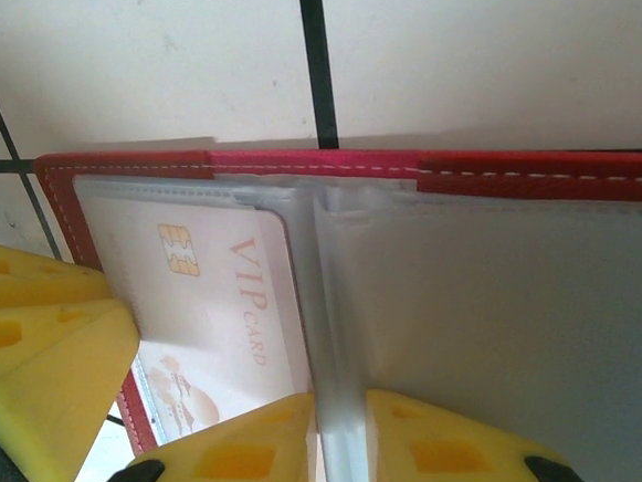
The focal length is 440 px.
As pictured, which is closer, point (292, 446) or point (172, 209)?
point (292, 446)

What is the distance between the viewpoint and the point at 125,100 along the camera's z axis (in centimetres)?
9.5

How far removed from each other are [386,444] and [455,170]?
0.043 meters

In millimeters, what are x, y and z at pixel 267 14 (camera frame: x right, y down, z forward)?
(-9, -37, 72)

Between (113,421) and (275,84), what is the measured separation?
6.09 inches

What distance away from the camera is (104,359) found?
0.328ft

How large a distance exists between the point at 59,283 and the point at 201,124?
59 mm

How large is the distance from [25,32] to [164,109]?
4.1 centimetres

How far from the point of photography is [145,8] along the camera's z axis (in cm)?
8.3

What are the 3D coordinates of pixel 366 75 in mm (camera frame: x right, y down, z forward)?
(7, -26, 68)

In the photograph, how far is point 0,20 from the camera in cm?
10.3

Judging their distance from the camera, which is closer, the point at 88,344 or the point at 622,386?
the point at 622,386

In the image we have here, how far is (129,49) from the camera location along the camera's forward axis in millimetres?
88

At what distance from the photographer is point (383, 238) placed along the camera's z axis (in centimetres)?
7.3

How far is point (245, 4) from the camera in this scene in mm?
73

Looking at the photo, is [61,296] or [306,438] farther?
[61,296]

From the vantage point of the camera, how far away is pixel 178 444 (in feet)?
0.222
